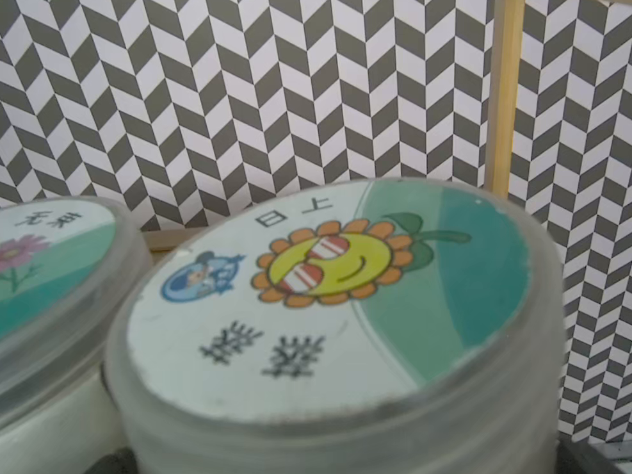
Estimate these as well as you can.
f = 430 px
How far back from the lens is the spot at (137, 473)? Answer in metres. about 0.096 m
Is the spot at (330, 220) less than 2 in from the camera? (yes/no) no
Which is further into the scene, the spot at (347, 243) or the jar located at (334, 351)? the spot at (347, 243)
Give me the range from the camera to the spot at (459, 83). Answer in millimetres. about 395 mm
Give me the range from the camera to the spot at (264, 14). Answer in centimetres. about 36.1 cm
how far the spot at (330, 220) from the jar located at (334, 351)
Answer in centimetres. about 4.1 cm
